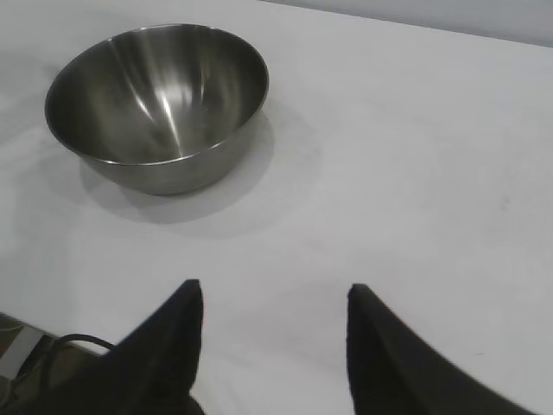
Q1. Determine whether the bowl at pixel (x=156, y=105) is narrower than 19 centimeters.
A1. yes

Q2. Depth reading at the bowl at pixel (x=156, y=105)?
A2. The depth of the bowl at pixel (x=156, y=105) is 38.4 centimeters.

